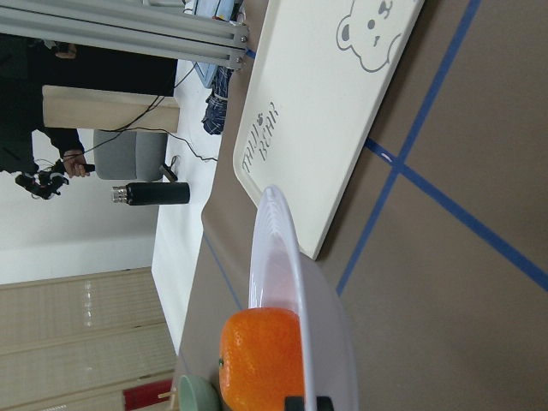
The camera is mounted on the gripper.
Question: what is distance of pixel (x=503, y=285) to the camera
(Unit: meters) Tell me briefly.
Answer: Somewhere near 0.29 m.

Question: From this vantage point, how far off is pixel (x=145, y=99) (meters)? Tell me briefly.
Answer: 1.30 m.

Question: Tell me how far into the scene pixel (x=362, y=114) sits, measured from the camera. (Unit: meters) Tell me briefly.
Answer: Pixel (x=362, y=114) sits about 0.41 m away.

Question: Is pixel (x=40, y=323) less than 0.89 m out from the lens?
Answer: No.

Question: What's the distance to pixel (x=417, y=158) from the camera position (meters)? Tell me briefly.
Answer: 0.35 m.

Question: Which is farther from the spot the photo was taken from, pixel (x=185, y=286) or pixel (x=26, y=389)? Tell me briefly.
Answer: That's pixel (x=26, y=389).

